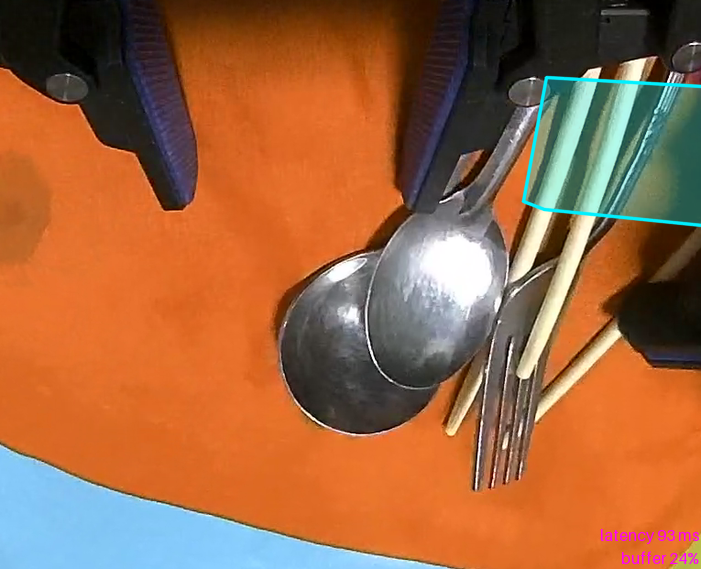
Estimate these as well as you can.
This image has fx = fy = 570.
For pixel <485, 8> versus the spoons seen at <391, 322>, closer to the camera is pixel <485, 8>.
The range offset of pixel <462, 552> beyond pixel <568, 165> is 85 millimetres.
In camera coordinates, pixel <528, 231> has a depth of 129 millimetres.
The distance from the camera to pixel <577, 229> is 122 millimetres.
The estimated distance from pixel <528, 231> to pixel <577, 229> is 12 millimetres.
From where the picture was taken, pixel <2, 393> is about 149 millimetres away.
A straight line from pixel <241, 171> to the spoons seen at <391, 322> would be 48 millimetres long.
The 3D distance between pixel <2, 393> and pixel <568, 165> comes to 171 millimetres.
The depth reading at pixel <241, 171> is 121 millimetres.
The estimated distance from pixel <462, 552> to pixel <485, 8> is 199 millimetres.
